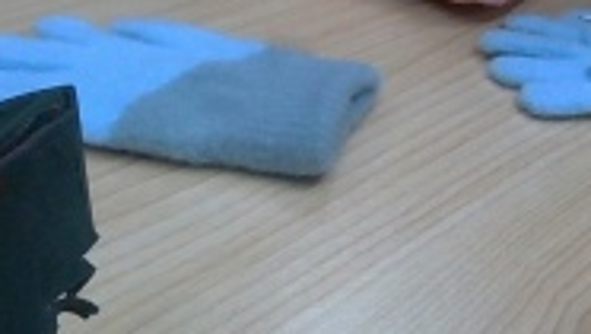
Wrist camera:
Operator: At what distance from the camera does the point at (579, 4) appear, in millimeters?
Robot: 311 mm
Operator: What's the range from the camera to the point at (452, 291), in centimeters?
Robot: 17.4 cm
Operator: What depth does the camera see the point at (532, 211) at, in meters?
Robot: 0.197 m
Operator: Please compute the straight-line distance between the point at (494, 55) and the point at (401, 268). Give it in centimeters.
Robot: 12.5 cm
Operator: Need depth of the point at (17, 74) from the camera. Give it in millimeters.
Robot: 239 mm
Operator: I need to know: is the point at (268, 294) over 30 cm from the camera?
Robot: no
